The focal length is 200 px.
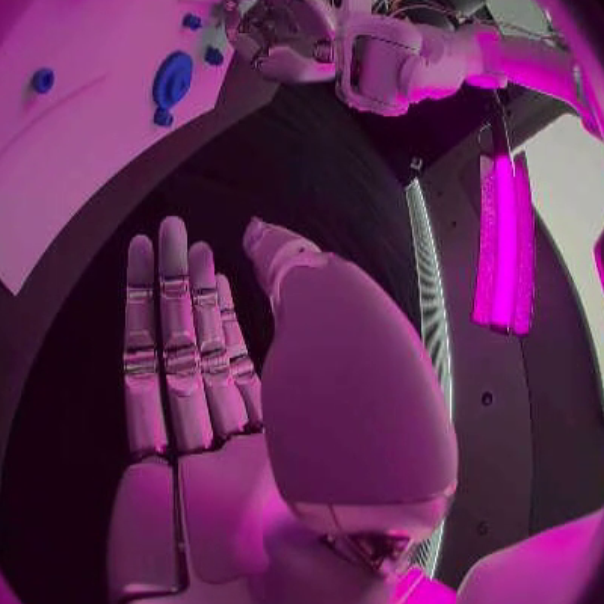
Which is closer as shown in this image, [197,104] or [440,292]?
[197,104]

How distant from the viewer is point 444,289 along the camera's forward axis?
157.8 cm

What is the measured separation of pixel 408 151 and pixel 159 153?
3.302m

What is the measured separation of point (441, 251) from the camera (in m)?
1.777

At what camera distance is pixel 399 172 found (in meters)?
2.740

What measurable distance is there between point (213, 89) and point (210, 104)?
0.028 m

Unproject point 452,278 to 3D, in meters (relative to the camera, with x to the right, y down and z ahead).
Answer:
(1.343, -0.177, 1.554)

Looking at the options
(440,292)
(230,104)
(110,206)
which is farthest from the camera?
(440,292)

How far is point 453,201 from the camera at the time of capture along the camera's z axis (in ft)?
6.216

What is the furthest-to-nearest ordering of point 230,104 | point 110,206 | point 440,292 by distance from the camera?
1. point 440,292
2. point 230,104
3. point 110,206

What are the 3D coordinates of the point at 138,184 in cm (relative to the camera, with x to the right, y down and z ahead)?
(-24.6, -14.9, 22.9)

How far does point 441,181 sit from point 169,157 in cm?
300.5

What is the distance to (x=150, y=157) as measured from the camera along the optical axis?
0.223 meters

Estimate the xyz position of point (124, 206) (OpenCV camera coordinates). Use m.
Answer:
(-0.262, -0.120, 0.219)

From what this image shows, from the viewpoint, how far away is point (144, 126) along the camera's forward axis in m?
0.163

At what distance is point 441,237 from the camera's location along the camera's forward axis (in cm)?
184.1

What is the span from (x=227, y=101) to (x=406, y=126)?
9.891 ft

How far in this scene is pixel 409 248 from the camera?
1.907 metres

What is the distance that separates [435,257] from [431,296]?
1.402 feet

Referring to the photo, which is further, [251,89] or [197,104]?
[251,89]

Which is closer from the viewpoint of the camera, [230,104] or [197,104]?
[197,104]

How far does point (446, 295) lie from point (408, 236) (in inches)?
27.44

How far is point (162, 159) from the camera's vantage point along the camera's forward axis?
257mm
